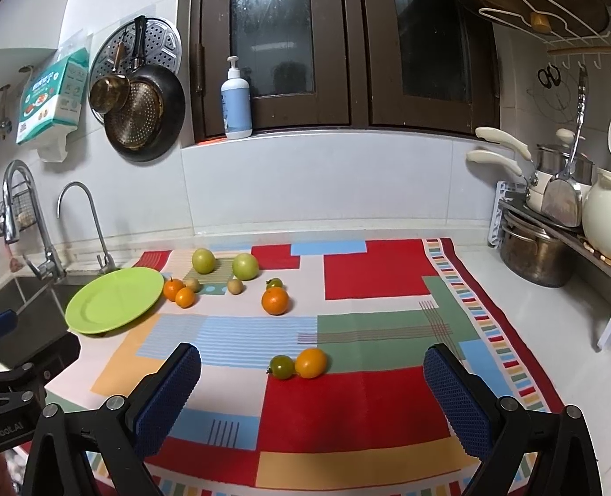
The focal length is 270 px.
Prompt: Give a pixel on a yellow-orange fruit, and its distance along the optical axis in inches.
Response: column 310, row 362, 10.7 inches

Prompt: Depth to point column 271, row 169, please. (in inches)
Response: 21.3

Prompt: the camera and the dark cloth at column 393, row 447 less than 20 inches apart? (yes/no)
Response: Can't see any dark cloth.

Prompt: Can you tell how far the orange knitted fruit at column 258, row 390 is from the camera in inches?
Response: No orange knitted fruit in this image.

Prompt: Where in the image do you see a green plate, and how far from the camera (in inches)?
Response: column 100, row 313, 15.1 inches

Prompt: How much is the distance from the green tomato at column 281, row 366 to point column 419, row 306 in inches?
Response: 9.1

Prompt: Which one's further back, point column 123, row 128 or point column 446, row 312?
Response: point column 123, row 128

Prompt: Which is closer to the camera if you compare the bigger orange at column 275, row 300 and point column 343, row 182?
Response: bigger orange at column 275, row 300

